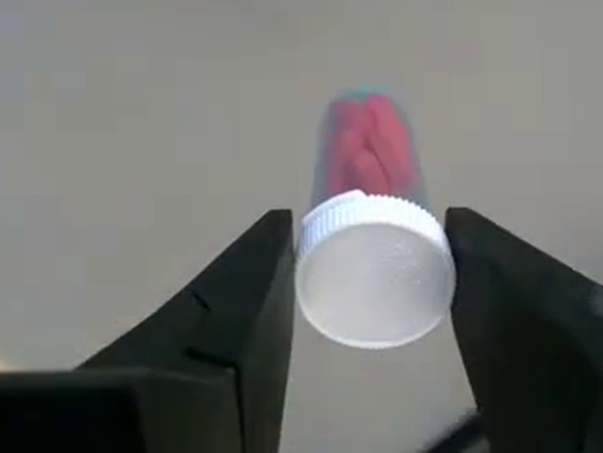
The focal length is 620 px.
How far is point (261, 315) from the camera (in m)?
0.069
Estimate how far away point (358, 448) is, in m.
0.273
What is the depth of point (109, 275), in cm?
22.0
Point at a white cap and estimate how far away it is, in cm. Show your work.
Position in the image: (373, 267)
Endpoints: (374, 196), (374, 347)
Apparent size = 347 - 196 = 151 px
True size: about 2.5 cm
Distance from the camera = focal length * true size / apparent size = 620 * 2.5 / 151 = 10.3 cm
